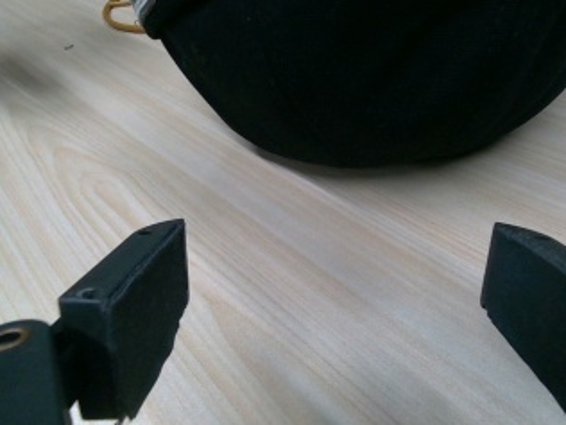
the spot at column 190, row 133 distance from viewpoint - 23 centimeters
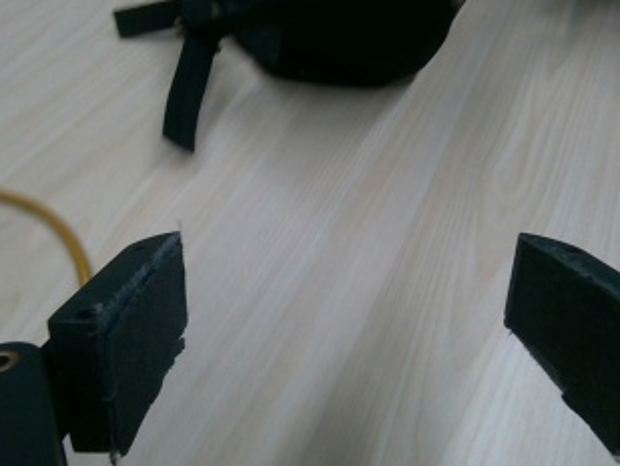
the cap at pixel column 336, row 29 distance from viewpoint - 22 centimeters
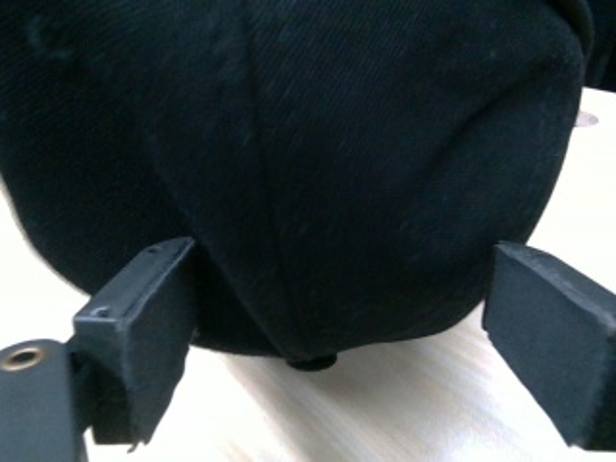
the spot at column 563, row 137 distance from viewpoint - 12 centimeters
